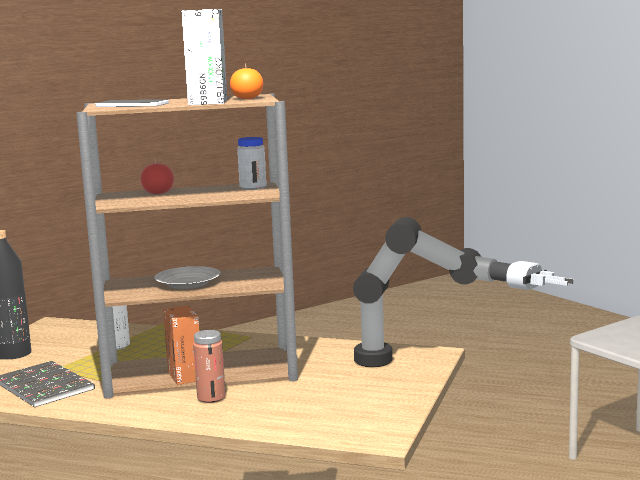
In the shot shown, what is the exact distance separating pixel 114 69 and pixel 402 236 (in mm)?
2825

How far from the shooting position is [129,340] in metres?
2.431

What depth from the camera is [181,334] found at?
2.125m

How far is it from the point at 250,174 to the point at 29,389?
2.223 ft

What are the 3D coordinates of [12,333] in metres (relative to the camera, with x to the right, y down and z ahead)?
(-0.745, 0.227, 2.364)

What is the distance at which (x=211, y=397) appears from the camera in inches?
80.92

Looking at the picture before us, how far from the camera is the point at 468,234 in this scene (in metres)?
6.034

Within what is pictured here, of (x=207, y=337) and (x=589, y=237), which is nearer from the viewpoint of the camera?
(x=207, y=337)

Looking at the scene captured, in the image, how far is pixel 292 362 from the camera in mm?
2152

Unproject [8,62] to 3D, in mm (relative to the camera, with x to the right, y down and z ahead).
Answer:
(-1377, -785, 4312)

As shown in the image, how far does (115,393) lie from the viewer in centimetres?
211.6

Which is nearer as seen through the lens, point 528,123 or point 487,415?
point 487,415

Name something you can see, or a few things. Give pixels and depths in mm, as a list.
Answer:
- book (44, 383): 2175 mm

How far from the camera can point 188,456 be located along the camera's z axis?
3701 mm

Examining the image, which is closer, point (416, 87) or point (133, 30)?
point (133, 30)

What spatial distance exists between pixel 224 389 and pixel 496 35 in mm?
3979

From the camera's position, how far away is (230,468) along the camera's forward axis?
3591 mm

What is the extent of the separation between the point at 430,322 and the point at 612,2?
1.864 m
